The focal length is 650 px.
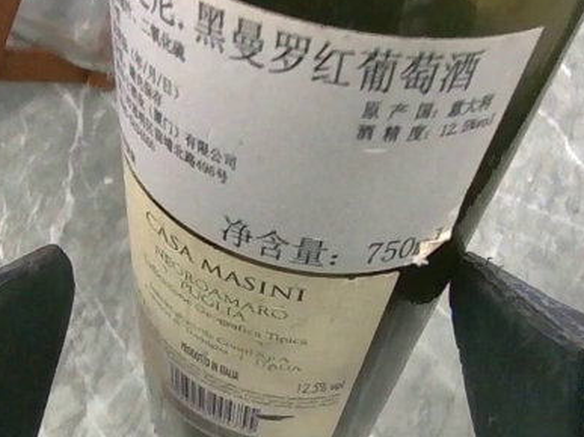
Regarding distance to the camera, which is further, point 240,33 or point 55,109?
point 55,109

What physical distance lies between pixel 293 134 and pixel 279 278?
30mm

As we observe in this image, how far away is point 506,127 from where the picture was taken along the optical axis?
96mm

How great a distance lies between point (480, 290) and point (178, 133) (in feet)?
0.23

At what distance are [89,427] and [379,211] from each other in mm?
269

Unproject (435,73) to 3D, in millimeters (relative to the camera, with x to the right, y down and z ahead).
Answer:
(18, -18, 80)

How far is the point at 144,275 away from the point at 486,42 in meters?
0.08

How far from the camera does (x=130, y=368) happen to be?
1.097ft

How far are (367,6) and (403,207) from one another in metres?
0.03

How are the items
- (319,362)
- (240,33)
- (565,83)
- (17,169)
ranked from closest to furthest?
1. (240,33)
2. (319,362)
3. (17,169)
4. (565,83)

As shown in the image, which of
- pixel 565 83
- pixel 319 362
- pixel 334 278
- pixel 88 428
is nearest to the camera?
pixel 334 278

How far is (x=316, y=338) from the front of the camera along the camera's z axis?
4.73 inches

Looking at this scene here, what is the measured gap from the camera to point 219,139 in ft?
0.30

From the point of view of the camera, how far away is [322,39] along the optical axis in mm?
76

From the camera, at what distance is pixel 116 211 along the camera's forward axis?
0.38 meters

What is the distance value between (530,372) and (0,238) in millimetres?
338

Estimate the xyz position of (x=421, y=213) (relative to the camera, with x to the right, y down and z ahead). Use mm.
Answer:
(20, -1, 100)

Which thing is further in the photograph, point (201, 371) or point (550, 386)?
point (201, 371)

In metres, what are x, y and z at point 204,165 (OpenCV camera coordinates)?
(-0.013, -0.008, 0.095)

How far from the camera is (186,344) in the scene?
0.13 metres

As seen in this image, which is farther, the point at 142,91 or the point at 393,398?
the point at 393,398

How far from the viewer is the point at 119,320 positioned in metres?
0.35

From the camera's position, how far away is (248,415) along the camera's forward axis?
0.466ft
